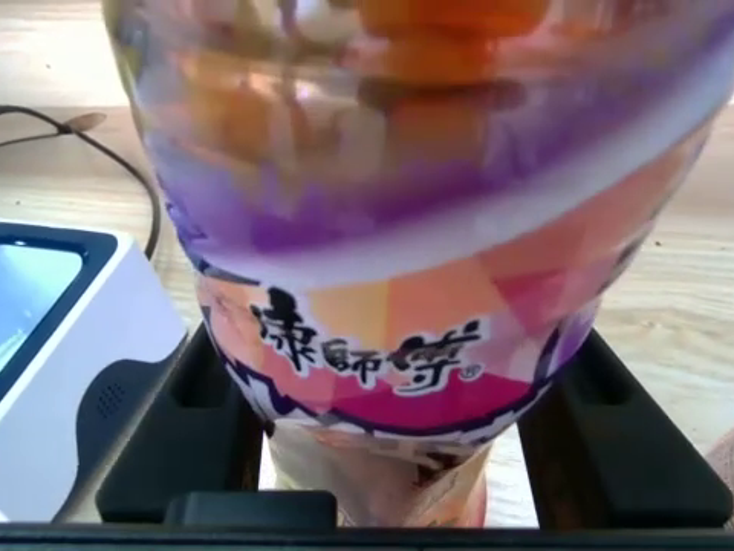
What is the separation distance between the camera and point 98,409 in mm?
175

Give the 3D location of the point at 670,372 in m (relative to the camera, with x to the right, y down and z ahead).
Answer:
(0.116, 0.037, 0.194)

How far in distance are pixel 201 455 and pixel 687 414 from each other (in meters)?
0.179

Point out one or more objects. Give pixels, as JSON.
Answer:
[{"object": "bottle", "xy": [442, 262]}]

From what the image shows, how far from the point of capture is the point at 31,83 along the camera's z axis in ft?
1.601

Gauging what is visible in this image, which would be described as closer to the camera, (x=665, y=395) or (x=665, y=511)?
(x=665, y=511)

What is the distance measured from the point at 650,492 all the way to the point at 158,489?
67 mm

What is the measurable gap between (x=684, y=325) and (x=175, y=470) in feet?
0.691

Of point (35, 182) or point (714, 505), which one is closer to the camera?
point (714, 505)

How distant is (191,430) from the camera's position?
76 millimetres

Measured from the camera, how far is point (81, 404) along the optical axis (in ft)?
0.551

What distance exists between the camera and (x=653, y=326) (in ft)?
0.690

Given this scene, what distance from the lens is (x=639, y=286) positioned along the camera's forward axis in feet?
0.745

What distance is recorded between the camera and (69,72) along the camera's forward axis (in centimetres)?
46.4

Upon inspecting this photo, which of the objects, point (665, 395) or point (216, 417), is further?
point (665, 395)

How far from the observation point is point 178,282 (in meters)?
0.275

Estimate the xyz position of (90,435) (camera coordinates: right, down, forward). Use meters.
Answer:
(-0.098, 0.057, 0.172)

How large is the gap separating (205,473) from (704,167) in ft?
1.032
